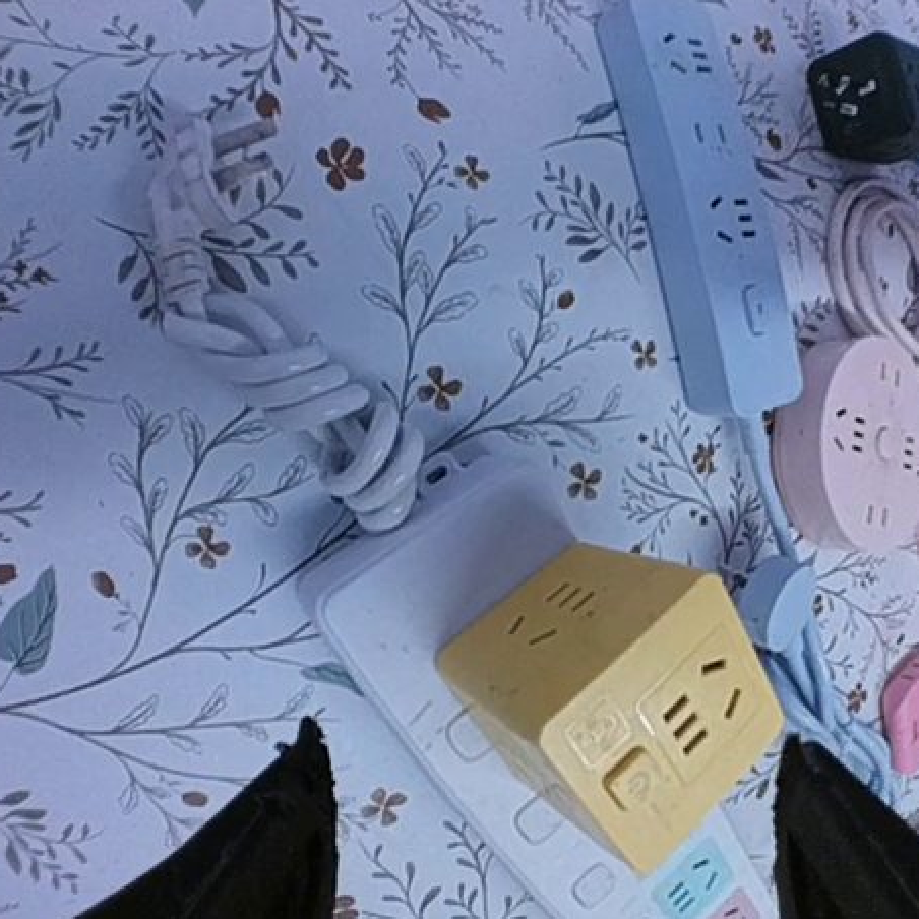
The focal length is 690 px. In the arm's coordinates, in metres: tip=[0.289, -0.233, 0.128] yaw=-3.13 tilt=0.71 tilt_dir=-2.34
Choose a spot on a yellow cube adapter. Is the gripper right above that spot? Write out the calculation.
Yellow cube adapter: at (615, 682)
Going straight down, the gripper lands at: (374, 638)
Error right in the image ≈ 0.036 m
Error up in the image ≈ 0.000 m
Image right, in the arm's axes = (cos(yaw), sin(yaw)) = (cos(-3.13), sin(-3.13)) = (-1.000, -0.012)
Image up, in the arm's axes = (-sin(yaw), cos(yaw)) = (0.012, -1.000)
Move = error right × image right + error up × image up = 0.036 × (-1.000, -0.012) + 0.000 × (0.012, -1.000) = (-0.036, 0.000) m
New position = tip + move = (0.289, -0.233) + (-0.036, 0.000) = (0.253, -0.233) m
Distance to move = √((-0.036)² + 0.000²) = 0.036 m
Lined up (within 0.02 m)? 0.036 ≥ 0.02, so no
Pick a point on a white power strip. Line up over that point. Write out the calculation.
White power strip: at (488, 525)
Going straight down, the gripper lands at: (374, 638)
Error right in the image ≈ 0.034 m
Error up in the image ≈ 0.030 m
Image right, in the arm's axes = (cos(yaw), sin(yaw)) = (cos(-3.13), sin(-3.13)) = (-1.000, -0.012)
Image up, in the arm's axes = (-sin(yaw), cos(yaw)) = (0.012, -1.000)
Move = error right × image right + error up × image up = 0.034 × (-1.000, -0.012) + 0.030 × (0.012, -1.000) = (-0.034, -0.030) m
New position = tip + move = (0.289, -0.233) + (-0.034, -0.030) = (0.255, -0.263) m
Distance to move = √((-0.034)² + (-0.030)²) = 0.045 m
Already lined up (within 0.02 m)? 0.045 ≥ 0.02, so no
